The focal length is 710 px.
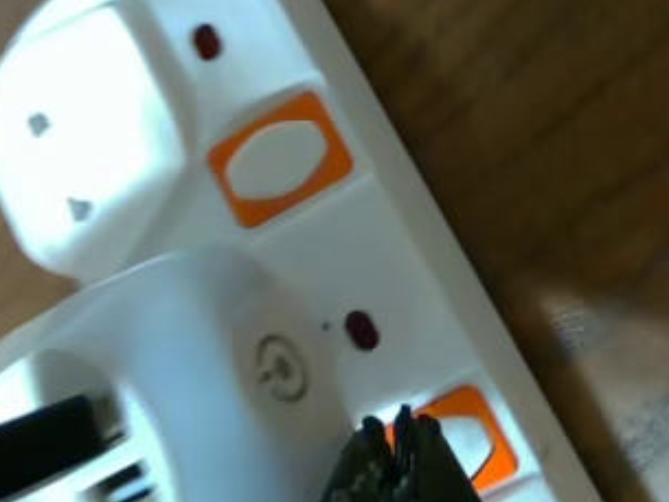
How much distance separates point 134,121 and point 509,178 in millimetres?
65

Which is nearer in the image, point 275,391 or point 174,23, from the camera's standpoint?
point 275,391

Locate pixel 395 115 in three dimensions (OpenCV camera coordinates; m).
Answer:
(0.012, -0.025, 0.131)

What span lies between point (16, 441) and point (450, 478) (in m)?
0.049

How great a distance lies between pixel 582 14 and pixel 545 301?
0.049m

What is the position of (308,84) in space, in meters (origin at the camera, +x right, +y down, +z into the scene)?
(-0.004, -0.028, 0.117)

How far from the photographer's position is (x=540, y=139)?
11.9 centimetres

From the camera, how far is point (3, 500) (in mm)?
81

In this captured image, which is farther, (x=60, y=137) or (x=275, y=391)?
(x=60, y=137)

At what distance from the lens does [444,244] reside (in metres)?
0.122

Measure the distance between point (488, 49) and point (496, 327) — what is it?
0.159 feet

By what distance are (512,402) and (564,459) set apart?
1.6 centimetres

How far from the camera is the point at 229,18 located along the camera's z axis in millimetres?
119

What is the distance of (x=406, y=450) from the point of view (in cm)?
8.5

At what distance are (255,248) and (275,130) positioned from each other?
0.78 inches

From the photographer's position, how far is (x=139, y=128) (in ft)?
0.398

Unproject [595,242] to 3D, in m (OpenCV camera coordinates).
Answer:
(0.044, -0.002, 0.117)

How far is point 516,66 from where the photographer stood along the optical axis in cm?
11.9

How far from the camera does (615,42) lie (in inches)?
4.37

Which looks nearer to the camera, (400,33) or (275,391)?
(275,391)

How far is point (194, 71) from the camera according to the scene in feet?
0.394
